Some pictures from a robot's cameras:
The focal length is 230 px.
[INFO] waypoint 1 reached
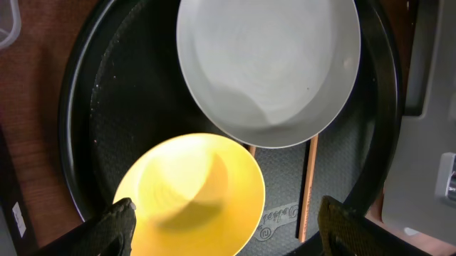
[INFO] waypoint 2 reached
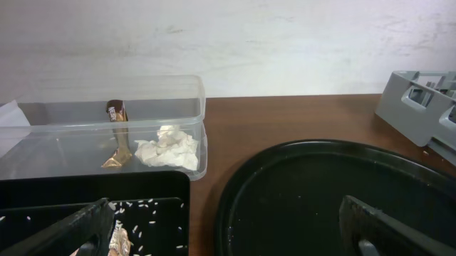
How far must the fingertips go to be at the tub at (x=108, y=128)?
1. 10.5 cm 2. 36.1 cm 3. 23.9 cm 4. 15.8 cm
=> 3. 23.9 cm
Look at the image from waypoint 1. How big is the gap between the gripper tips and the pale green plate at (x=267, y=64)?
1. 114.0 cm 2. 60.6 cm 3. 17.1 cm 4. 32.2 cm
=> 3. 17.1 cm
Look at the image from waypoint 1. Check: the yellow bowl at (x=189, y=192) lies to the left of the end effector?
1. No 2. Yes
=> 2. Yes
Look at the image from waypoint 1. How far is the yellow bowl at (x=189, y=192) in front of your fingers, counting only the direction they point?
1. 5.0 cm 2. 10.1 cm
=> 2. 10.1 cm
